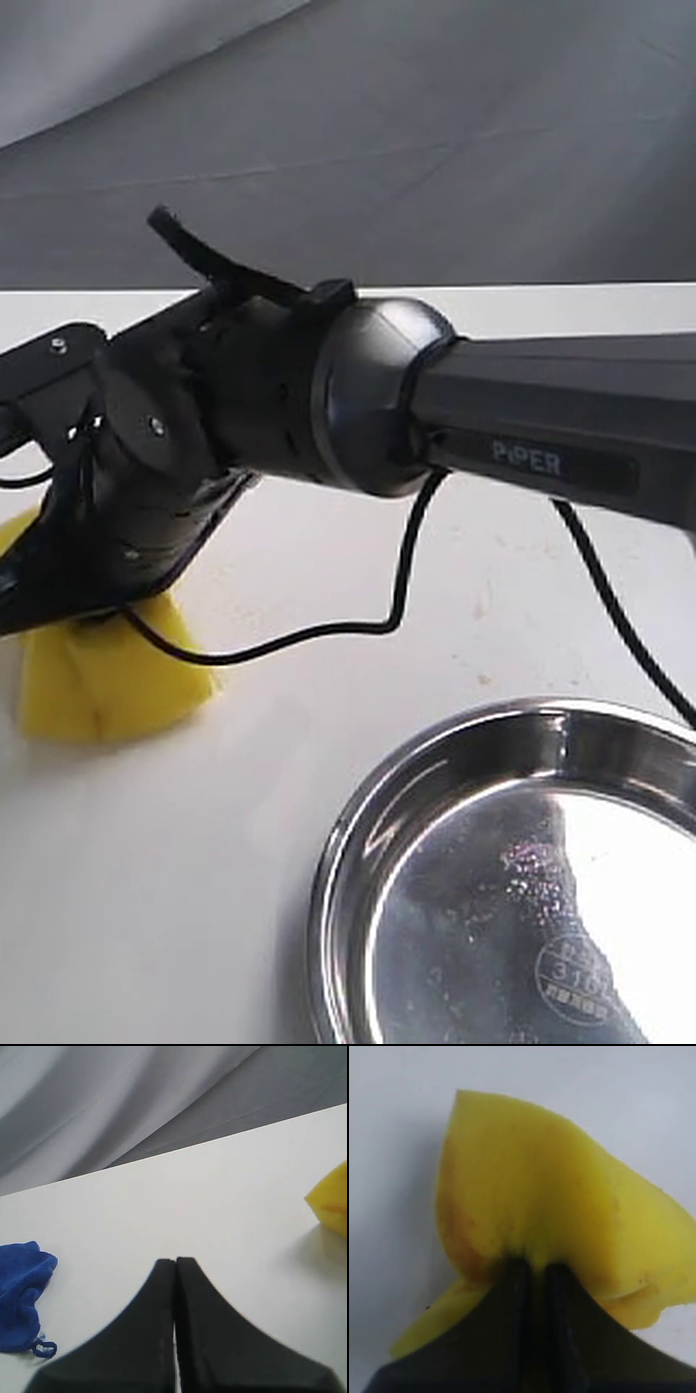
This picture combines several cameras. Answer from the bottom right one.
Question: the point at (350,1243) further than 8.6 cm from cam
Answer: Yep.

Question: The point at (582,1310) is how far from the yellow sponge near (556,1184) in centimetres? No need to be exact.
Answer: 6 cm.

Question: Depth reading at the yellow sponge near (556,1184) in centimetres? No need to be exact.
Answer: 13 cm.

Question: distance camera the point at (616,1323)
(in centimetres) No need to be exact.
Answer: 8 cm.

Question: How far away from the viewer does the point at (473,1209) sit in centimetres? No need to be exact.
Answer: 13 cm.

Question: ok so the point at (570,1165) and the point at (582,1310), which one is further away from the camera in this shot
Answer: The point at (570,1165).

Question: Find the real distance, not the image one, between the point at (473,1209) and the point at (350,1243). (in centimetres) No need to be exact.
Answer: 9 cm.

